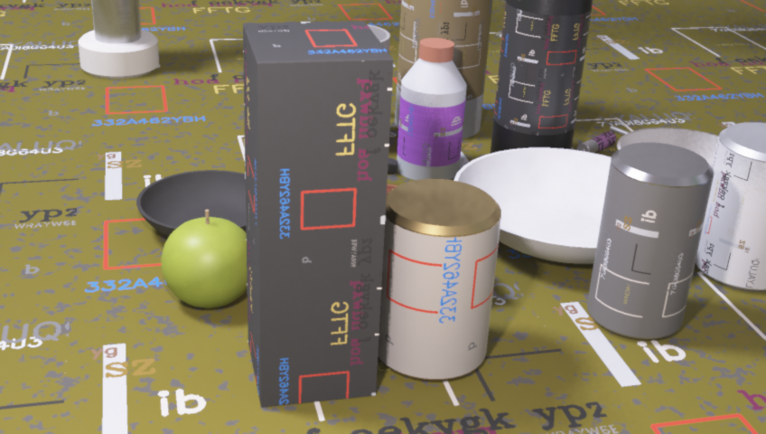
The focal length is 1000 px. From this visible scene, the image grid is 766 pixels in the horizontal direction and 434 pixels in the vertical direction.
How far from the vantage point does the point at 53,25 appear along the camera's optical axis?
1.27 meters

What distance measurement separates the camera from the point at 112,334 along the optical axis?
0.66 meters

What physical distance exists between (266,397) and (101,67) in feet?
2.02

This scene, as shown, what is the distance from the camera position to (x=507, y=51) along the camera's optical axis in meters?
0.89

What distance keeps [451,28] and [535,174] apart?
168 millimetres

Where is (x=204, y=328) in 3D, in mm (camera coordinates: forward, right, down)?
(670, -120, 75)

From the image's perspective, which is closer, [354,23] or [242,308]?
[354,23]

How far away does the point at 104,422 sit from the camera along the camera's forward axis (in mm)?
578

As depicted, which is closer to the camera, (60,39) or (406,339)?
(406,339)

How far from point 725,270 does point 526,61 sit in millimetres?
256

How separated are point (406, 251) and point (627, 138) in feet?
1.38

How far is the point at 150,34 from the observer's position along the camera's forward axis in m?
1.14

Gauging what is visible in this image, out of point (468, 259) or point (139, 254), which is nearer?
point (468, 259)

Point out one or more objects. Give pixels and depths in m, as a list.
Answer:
- battery [598, 143]: 0.967 m
- box [314, 206]: 0.544 m

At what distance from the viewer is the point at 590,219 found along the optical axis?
0.84 m

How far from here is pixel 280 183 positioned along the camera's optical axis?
0.53 m

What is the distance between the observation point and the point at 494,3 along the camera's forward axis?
147.1 centimetres

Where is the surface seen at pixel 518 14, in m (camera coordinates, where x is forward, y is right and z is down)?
(0.867, 0.118, -0.175)
